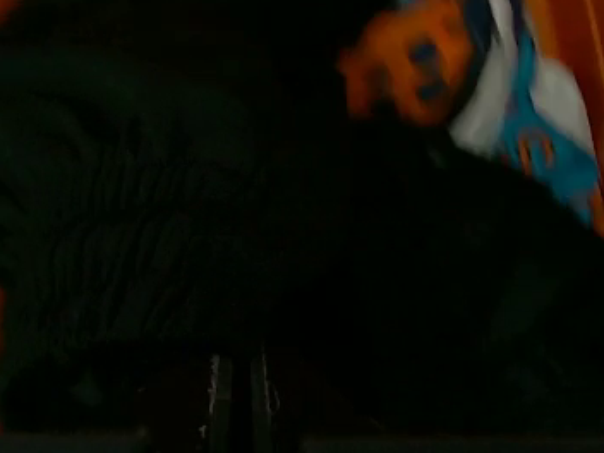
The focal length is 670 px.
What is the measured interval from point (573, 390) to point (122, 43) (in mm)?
168

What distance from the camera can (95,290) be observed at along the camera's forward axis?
0.492 feet

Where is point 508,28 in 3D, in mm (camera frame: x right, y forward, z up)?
(76, 256, 74)

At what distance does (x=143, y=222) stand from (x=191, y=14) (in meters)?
0.08

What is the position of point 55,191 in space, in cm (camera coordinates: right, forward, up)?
(-6.5, 17.3, 0.9)

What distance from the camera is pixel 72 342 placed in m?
0.14

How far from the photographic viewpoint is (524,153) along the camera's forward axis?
0.817 feet

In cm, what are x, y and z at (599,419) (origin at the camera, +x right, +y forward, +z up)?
(8.6, 20.1, -5.6)

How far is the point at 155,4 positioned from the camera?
0.688 ft

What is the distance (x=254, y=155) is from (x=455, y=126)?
4.12 inches

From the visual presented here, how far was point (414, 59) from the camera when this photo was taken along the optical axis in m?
0.26

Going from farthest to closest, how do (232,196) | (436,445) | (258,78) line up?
(258,78), (232,196), (436,445)

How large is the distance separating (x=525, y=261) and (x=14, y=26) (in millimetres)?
193

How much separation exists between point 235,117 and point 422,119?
99 millimetres

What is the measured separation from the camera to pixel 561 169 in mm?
252

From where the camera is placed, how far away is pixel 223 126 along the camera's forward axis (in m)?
0.17

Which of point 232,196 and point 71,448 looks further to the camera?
point 232,196

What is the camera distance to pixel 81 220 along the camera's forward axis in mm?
164

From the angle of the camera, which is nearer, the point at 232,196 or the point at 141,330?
the point at 141,330

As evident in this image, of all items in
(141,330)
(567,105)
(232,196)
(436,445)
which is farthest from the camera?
(567,105)

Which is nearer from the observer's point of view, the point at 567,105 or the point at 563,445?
the point at 563,445

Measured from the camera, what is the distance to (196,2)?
0.21 m

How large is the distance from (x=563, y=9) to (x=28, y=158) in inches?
8.65
